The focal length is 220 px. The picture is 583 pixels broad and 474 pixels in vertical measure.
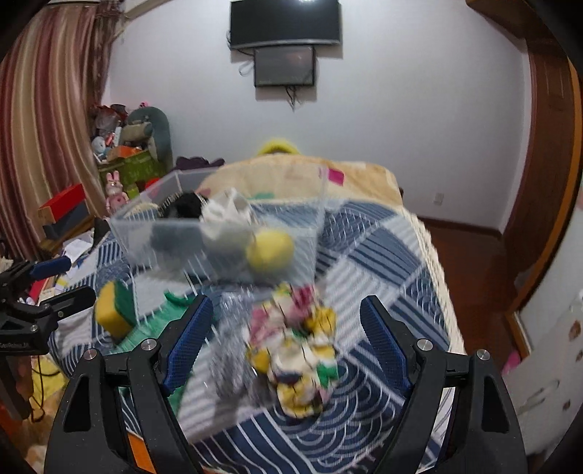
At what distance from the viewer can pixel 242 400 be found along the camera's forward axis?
0.412 feet

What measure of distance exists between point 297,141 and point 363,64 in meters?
0.724

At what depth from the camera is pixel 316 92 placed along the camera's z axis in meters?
1.224

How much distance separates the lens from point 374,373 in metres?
0.132

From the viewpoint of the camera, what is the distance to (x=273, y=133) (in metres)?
1.435

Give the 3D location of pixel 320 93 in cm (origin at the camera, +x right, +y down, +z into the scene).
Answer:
(22.5, -96.8, 122.4)

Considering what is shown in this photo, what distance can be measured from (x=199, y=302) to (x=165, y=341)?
0.099ft

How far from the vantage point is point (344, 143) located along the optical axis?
1392 mm

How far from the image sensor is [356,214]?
282mm

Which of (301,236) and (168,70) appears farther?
(168,70)

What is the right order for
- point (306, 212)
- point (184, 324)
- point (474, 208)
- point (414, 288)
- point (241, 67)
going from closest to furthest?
1. point (184, 324)
2. point (414, 288)
3. point (306, 212)
4. point (241, 67)
5. point (474, 208)

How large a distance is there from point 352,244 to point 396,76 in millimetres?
1501

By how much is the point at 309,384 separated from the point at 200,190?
1.087 ft

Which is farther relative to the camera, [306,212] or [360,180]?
[360,180]

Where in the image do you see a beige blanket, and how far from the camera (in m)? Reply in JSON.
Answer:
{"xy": [291, 171], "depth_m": 0.307}

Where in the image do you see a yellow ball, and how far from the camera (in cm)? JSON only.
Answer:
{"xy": [269, 250], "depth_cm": 19.0}

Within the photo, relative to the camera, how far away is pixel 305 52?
1.019 meters

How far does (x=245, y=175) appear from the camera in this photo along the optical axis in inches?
12.71

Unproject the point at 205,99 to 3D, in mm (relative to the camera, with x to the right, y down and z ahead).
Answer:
(-583, -1043, 1334)
